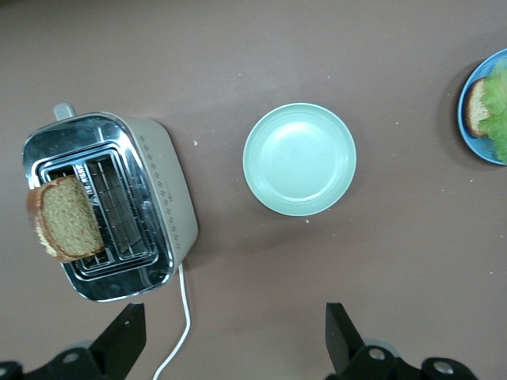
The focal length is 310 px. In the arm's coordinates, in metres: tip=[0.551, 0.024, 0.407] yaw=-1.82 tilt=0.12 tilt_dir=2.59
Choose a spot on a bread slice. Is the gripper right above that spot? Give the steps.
Bread slice: at (60, 213)
Going straight down, the gripper lands at: (258, 183)
Error right in the picture ≈ -0.236 m
Error up in the picture ≈ 0.000 m
Picture right, in the arm's axes = (cos(yaw), sin(yaw)) = (cos(-1.82), sin(-1.82)) = (-0.247, -0.969)
Picture up, in the arm's axes = (-sin(yaw), cos(yaw)) = (0.969, -0.247)
Move = error right × picture right + error up × picture up = -0.236 × (-0.247, -0.969) + 0.000 × (0.969, -0.247) = (0.058, 0.229) m
Target = tip + move = (0.551, 0.024) + (0.058, 0.229) = (0.609, 0.253) m
Distance to move = √(0.058² + 0.229²) = 0.236 m
Lined up (within 0.02 m)? 0.236 ≥ 0.02, so no
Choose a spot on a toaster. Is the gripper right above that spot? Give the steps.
Toaster: at (122, 157)
Going straight down, the gripper lands at: (258, 183)
Error right in the picture ≈ -0.166 m
Error up in the picture ≈ 0.064 m
Picture right, in the arm's axes = (cos(yaw), sin(yaw)) = (cos(-1.82), sin(-1.82)) = (-0.247, -0.969)
Picture up, in the arm's axes = (-sin(yaw), cos(yaw)) = (0.969, -0.247)
Move = error right × picture right + error up × picture up = -0.166 × (-0.247, -0.969) + 0.064 × (0.969, -0.247) = (0.103, 0.145) m
Target = tip + move = (0.551, 0.024) + (0.103, 0.145) = (0.654, 0.169) m
Distance to move = √(0.103² + 0.145²) = 0.178 m
Lined up (within 0.02 m)? 0.178 ≥ 0.02, so no
